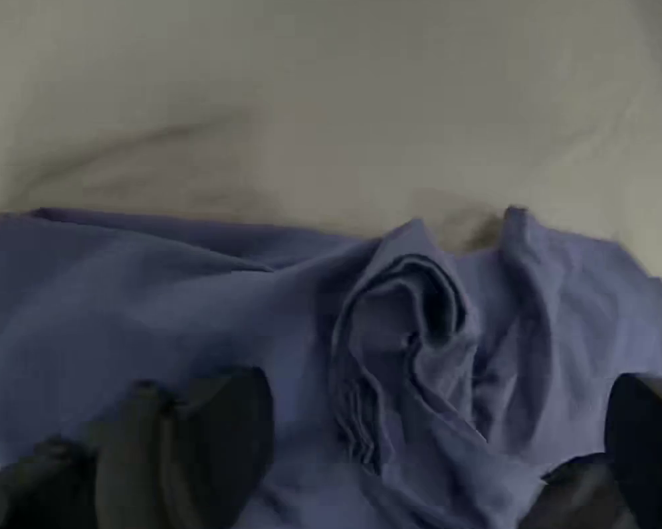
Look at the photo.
depth of the spot at (128, 77): 0.16 m.
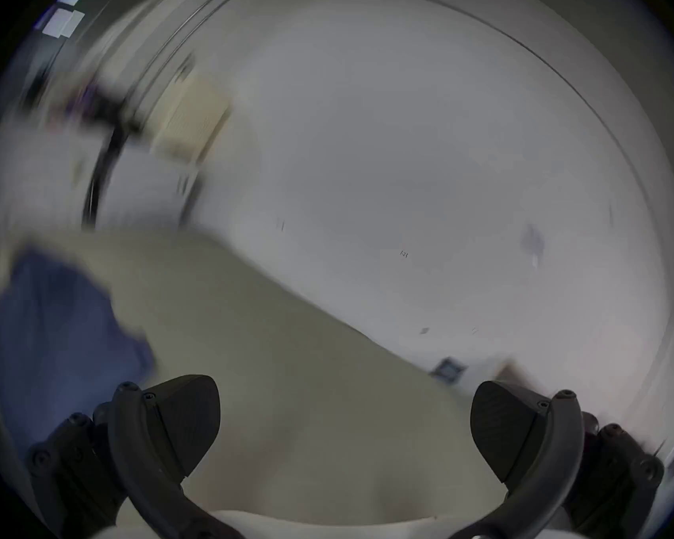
depth of the spot at (334, 217): 1.14 m.
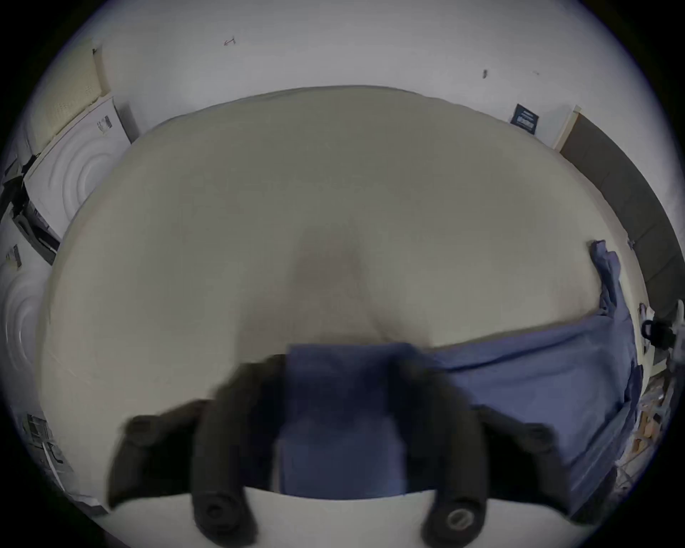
depth of the spot at (189, 158): 0.24 m.
